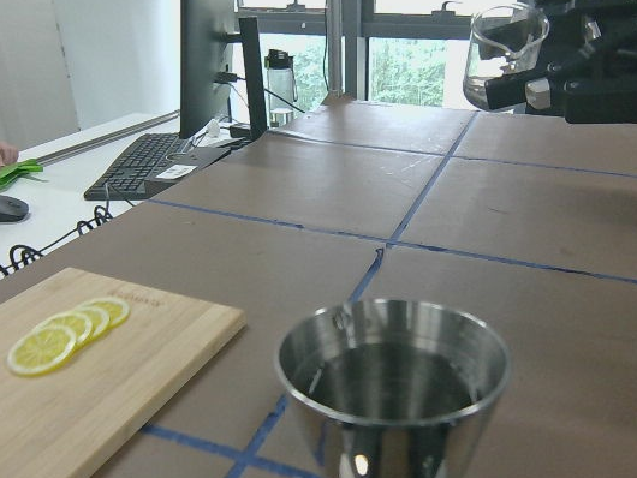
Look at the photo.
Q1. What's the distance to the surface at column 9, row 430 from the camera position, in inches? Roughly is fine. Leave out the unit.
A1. 17

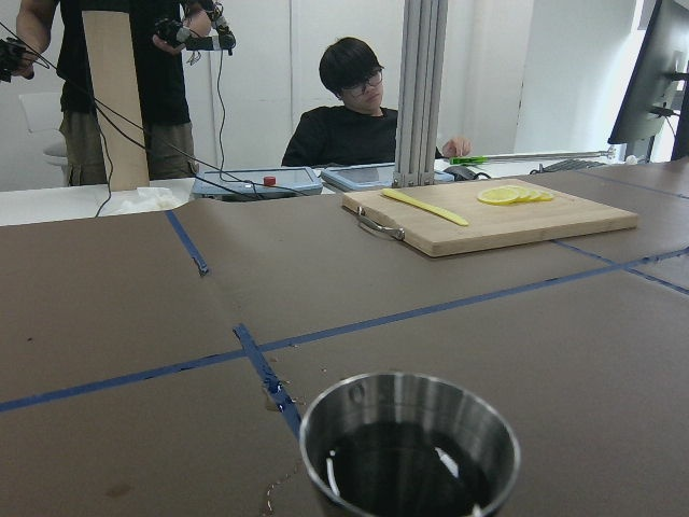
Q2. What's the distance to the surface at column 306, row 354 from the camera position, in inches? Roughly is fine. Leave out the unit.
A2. 14

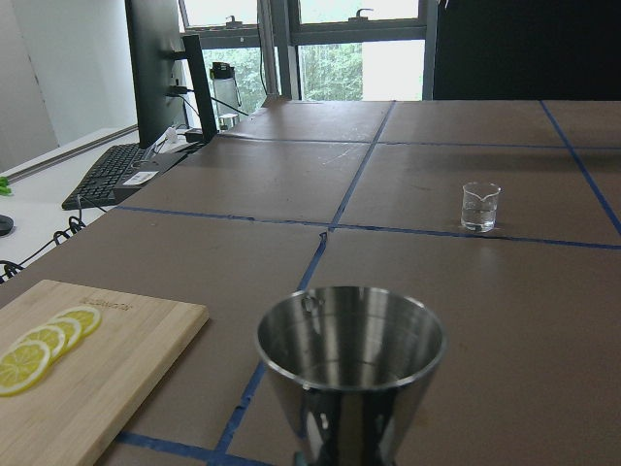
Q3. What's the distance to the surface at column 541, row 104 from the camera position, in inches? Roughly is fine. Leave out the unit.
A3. 48

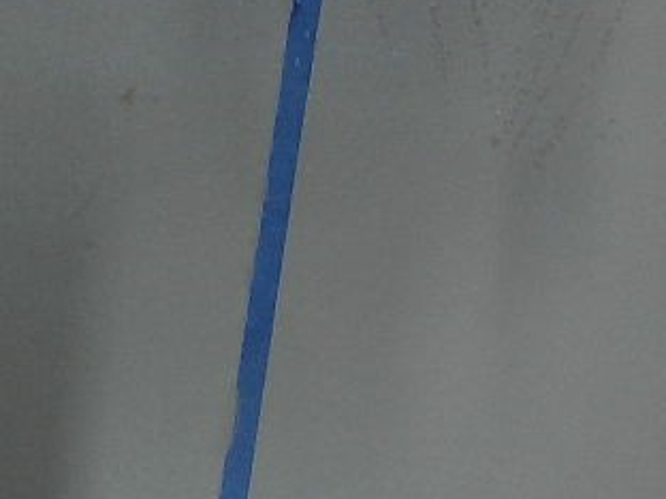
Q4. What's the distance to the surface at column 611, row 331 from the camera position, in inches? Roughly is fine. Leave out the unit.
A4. 14

